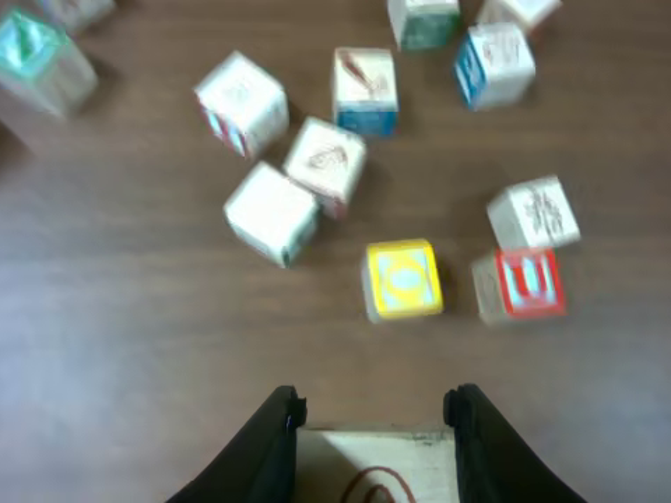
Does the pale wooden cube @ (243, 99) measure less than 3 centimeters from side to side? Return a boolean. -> False
